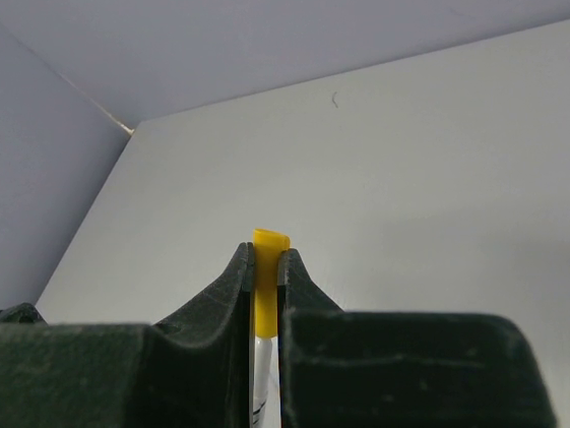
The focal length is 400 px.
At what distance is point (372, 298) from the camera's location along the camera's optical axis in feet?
1.27

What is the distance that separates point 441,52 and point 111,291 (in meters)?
0.57

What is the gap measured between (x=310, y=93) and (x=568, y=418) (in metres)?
0.50

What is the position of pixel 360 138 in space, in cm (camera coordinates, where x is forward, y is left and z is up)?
(51.1, -9.7, 9.7)

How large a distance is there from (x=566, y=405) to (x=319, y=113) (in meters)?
0.44

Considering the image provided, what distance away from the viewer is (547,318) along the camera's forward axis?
30.5cm

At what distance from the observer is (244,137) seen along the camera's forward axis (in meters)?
0.64

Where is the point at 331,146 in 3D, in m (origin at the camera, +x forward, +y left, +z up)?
(0.529, -0.062, 0.089)

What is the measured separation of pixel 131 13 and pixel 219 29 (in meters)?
0.15

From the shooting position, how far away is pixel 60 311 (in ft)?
2.07

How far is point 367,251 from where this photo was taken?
0.42m

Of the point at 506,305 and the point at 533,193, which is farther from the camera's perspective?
the point at 533,193

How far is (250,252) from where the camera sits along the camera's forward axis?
137mm

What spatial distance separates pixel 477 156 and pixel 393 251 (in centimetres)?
13.5

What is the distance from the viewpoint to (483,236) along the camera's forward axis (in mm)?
364

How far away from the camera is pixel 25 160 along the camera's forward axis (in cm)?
73.1

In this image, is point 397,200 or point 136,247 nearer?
point 397,200

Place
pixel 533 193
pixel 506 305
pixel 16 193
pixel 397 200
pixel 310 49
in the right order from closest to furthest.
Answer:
pixel 506 305 → pixel 533 193 → pixel 397 200 → pixel 310 49 → pixel 16 193

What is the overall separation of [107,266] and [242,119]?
12.72 inches

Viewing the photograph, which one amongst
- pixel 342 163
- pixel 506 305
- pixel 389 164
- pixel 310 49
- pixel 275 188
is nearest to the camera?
pixel 506 305

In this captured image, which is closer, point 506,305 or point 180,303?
point 506,305

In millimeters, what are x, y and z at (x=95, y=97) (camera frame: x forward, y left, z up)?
(829, 397, 244)

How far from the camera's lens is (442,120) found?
460 millimetres
